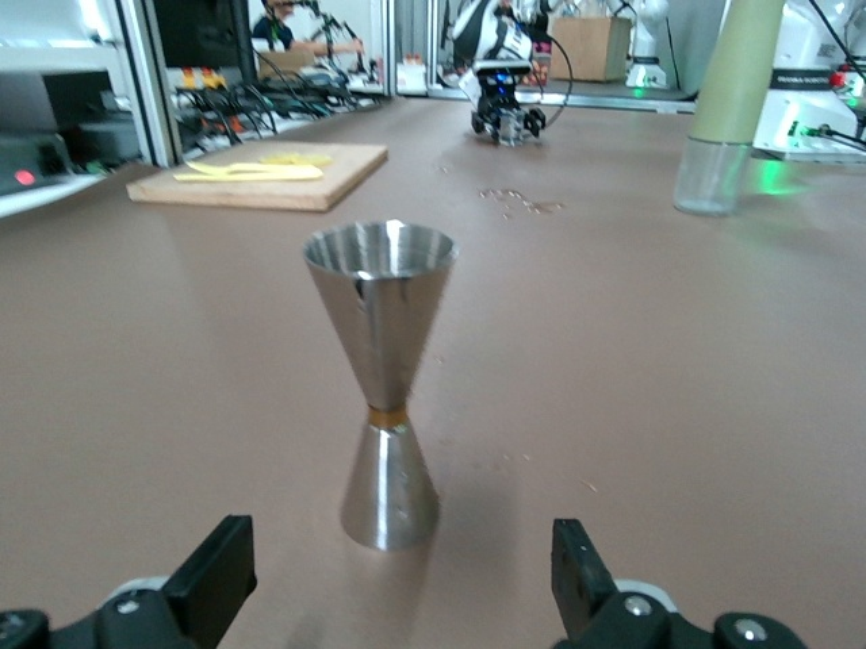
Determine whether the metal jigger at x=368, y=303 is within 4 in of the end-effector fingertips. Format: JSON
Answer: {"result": true}
